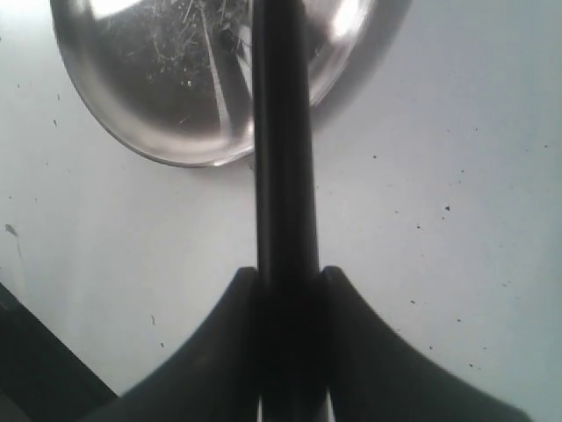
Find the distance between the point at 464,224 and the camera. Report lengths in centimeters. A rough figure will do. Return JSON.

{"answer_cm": 21}

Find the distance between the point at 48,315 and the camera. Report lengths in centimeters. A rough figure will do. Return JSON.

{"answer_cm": 42}

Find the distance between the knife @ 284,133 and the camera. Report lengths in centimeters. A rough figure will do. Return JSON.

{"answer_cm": 11}

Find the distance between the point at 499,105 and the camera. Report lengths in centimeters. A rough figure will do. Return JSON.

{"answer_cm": 19}

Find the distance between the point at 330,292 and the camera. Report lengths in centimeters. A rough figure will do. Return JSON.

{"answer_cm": 10}

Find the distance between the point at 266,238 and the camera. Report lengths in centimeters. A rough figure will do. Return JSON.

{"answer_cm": 10}

